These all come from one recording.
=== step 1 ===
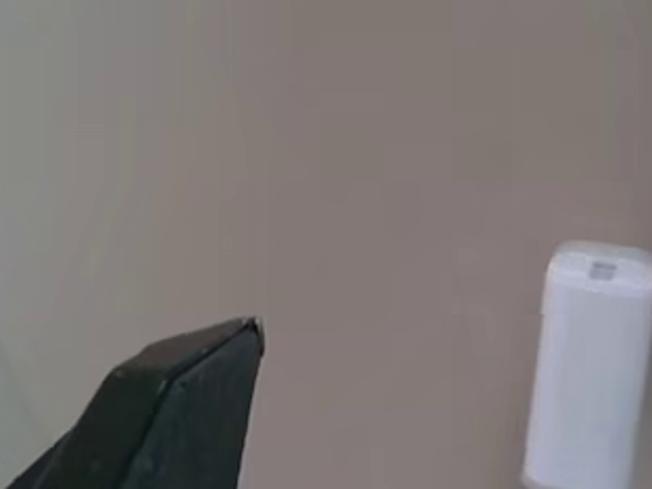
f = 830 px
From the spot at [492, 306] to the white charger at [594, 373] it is 4.4 cm.
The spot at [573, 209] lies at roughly 18.3 cm from the camera.
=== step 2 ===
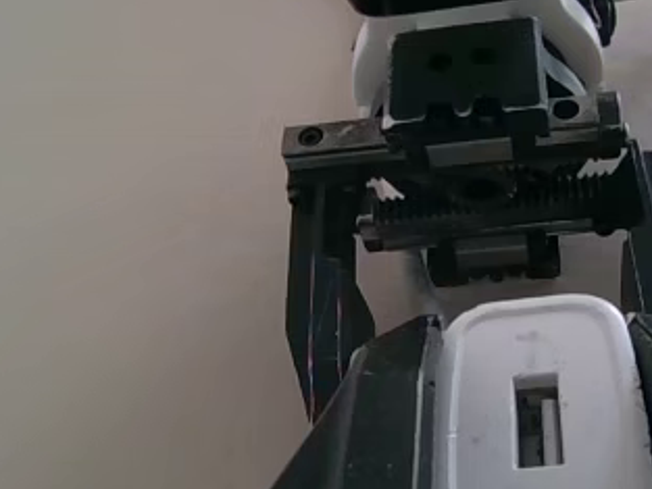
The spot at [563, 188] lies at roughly 18.9 cm from the camera.
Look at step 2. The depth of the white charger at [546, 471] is 7.6 cm.
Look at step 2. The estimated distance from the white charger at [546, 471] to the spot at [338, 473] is 2.0 cm.
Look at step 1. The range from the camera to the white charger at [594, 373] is 15.1 cm.
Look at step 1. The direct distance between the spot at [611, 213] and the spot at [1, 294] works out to 17.0 cm.
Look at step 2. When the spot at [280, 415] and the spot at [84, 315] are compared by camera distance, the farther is the spot at [84, 315].
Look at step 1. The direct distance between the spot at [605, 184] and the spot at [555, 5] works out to 4.1 cm.
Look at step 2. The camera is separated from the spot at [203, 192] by 29.3 cm.
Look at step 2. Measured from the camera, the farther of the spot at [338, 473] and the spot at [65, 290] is the spot at [65, 290].
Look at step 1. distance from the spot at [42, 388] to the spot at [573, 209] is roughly 15.8 cm
